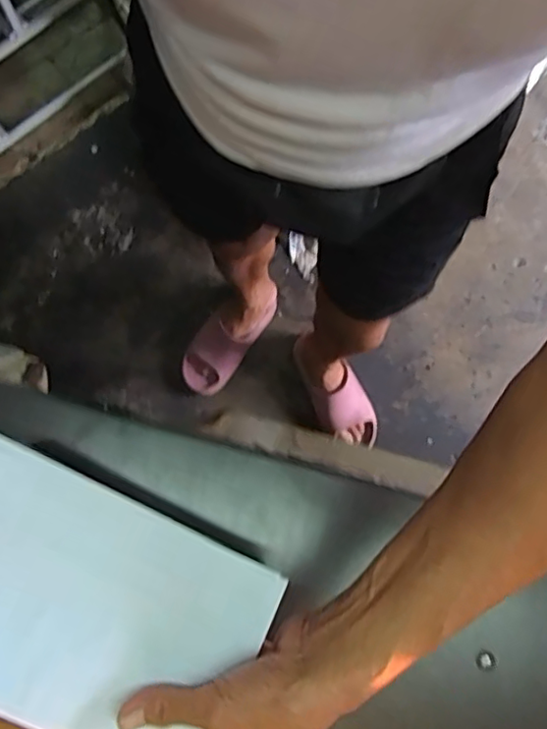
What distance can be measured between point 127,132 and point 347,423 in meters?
0.904

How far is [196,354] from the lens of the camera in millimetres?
1346

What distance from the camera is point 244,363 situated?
1394 mm

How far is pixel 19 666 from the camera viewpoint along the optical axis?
35.5cm

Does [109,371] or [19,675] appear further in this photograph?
[109,371]

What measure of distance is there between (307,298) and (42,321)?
0.638 m

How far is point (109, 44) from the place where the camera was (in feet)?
4.985

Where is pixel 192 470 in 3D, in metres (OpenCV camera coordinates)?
(-0.065, 0.084, 0.468)

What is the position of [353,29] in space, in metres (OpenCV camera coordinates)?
(0.035, -0.151, 0.265)

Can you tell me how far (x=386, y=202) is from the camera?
504 millimetres

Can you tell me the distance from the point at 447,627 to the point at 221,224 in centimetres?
68.4

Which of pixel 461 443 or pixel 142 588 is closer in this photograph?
pixel 142 588

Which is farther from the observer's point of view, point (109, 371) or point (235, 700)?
point (109, 371)

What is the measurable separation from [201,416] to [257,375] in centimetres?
16.4

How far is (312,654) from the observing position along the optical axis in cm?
34.0

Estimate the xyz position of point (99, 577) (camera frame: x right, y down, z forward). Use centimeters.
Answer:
(-11.7, 14.1, 38.8)

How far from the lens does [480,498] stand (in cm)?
32.5

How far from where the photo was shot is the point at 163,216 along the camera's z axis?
142.2 cm

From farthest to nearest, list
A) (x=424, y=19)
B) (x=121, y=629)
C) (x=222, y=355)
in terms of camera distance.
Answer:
(x=222, y=355), (x=121, y=629), (x=424, y=19)

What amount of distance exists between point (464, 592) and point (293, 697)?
10.8cm

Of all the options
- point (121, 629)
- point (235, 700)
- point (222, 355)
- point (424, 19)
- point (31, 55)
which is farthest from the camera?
point (31, 55)

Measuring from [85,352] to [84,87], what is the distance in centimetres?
70.1

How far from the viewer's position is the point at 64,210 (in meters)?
1.426
